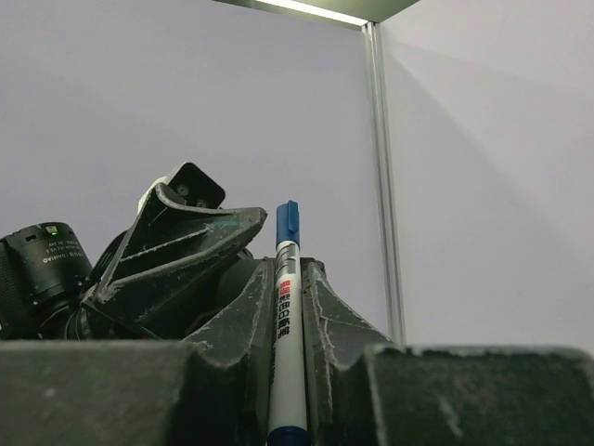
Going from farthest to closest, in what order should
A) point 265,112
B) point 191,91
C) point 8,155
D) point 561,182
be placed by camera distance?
1. point 265,112
2. point 191,91
3. point 561,182
4. point 8,155

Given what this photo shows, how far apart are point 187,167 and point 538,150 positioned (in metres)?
0.639

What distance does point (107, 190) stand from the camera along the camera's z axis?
26.26 inches

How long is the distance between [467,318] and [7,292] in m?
0.812

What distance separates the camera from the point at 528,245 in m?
0.719

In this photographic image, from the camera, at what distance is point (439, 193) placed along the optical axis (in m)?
0.864

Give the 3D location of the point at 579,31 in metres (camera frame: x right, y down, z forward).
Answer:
(0.439, -0.298, 0.621)

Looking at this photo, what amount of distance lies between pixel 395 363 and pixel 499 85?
2.726 feet

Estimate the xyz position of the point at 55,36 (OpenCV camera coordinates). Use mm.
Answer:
(-387, -298, 634)

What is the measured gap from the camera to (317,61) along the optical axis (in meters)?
0.890

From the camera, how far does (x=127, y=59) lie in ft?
2.259

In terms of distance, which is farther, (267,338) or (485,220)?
(485,220)

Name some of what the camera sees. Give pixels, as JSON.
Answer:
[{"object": "marker", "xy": [285, 308]}]

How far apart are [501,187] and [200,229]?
710 mm

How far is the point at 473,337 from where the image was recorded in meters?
0.829

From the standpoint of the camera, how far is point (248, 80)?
803 mm

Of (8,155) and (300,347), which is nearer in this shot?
(300,347)

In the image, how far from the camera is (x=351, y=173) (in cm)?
93.3
